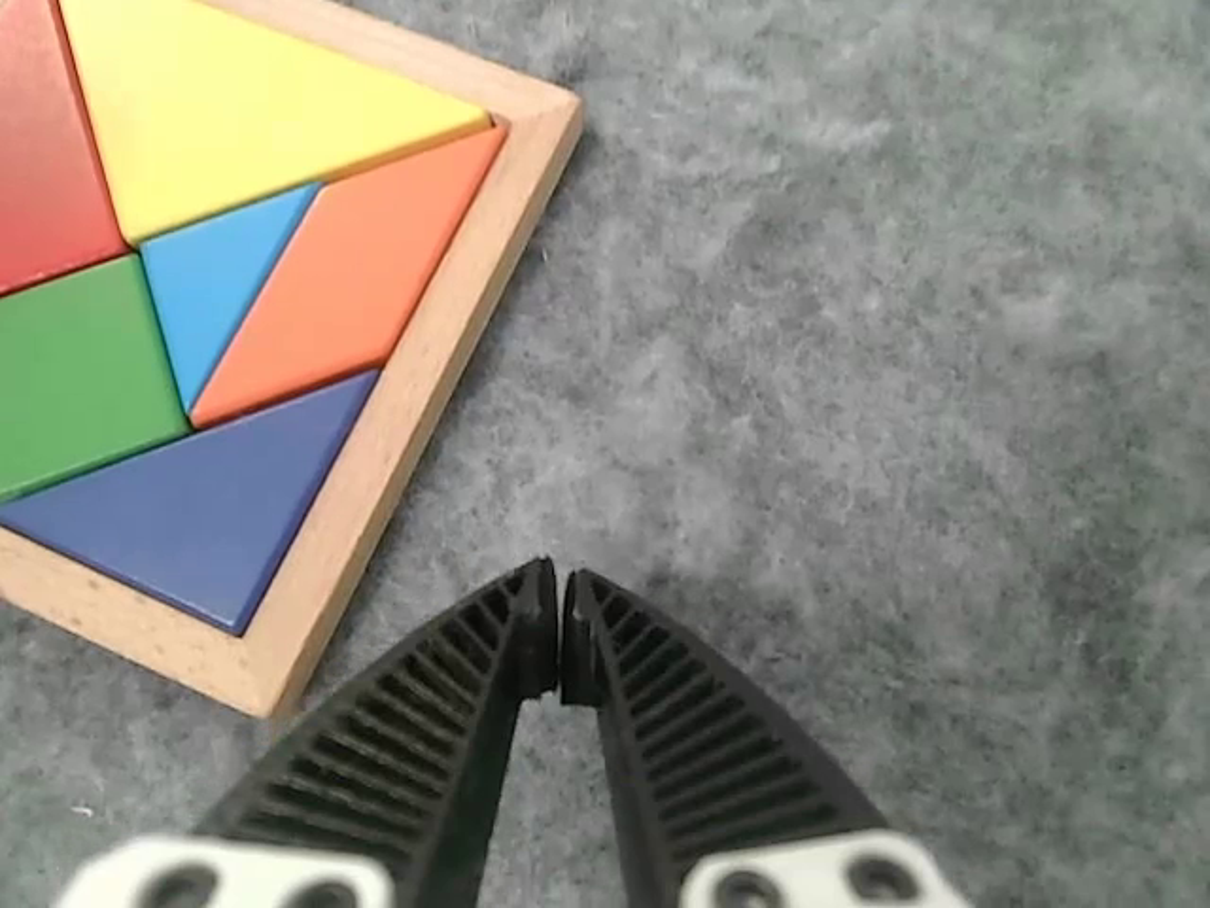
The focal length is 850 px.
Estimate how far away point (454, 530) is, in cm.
14.6
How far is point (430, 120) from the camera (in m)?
0.155
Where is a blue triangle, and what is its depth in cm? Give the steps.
Position in the image: (195, 519)
Endpoints: (185, 440), (250, 617)
Apparent size = √((250 − 185)² + (617 − 440)²) = 189 px
Real size ≈ 3.1 cm
Depth = focal length × real size / apparent size = 850 × 3.1 / 189 = 13.9 cm
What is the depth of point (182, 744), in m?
0.138
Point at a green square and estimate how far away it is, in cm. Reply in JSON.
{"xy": [86, 373], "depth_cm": 14.3}
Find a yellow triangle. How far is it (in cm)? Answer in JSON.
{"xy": [220, 112], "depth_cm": 15.7}
